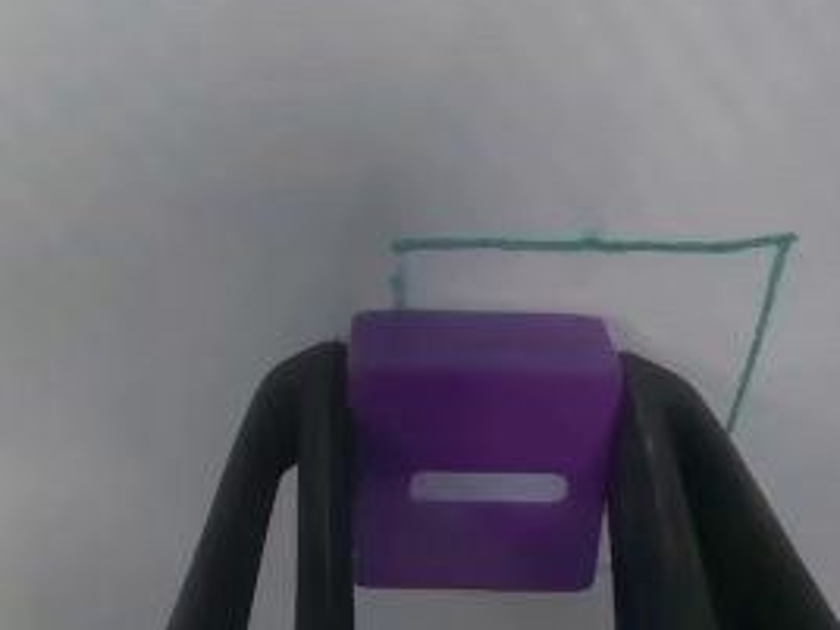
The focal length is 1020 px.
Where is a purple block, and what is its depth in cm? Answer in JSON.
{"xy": [481, 390], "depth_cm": 10.8}
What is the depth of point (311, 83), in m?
0.11
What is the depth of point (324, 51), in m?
0.11
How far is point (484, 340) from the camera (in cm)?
11.3
